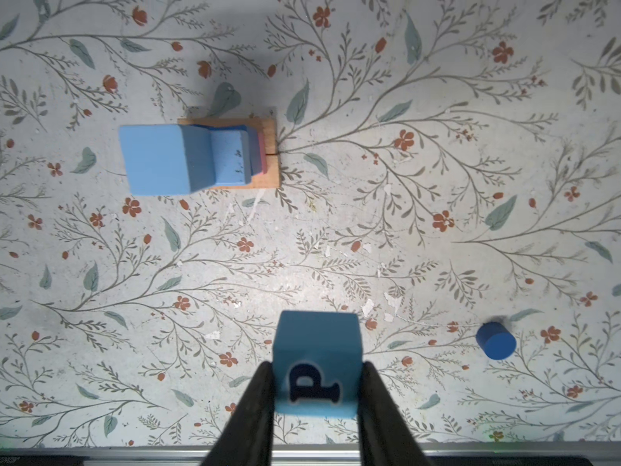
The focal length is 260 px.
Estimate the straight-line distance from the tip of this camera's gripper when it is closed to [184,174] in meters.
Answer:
0.099

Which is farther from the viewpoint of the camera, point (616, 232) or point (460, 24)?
point (616, 232)

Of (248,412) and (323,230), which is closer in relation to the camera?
(248,412)

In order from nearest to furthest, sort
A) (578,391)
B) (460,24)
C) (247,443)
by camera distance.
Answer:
(247,443), (460,24), (578,391)

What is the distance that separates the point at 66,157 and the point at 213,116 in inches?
5.30

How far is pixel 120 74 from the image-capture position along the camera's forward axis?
208 mm

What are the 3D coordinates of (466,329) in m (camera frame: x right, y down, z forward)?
(0.157, 0.091, 0.260)

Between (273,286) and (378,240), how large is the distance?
0.352 feet

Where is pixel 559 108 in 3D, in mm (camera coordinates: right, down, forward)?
(198, -93, 200)

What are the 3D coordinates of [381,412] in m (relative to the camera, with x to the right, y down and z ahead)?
(0.019, 0.045, 0.070)

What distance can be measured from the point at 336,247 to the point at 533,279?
7.46 inches

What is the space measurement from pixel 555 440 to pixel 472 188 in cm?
30.2

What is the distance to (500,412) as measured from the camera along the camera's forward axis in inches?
11.31

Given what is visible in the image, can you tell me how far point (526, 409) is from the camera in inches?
11.19

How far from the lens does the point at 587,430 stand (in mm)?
288

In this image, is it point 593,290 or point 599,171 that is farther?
point 593,290

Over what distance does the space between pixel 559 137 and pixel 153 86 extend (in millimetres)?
331

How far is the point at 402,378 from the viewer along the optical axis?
28.0 cm

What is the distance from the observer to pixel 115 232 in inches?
9.70

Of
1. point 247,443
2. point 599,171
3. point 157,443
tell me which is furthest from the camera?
point 157,443

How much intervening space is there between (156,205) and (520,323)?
36.3 centimetres

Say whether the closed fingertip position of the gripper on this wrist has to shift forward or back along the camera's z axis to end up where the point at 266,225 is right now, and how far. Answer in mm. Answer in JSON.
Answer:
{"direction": "forward", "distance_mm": 143}

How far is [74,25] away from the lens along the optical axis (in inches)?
7.86

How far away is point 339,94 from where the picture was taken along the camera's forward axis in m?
0.205

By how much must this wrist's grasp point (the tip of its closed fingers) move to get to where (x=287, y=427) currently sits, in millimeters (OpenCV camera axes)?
(-28, 161, 211)

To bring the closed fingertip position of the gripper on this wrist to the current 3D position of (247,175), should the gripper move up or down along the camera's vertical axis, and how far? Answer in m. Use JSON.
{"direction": "up", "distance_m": 0.081}

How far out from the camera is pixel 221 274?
0.254 meters
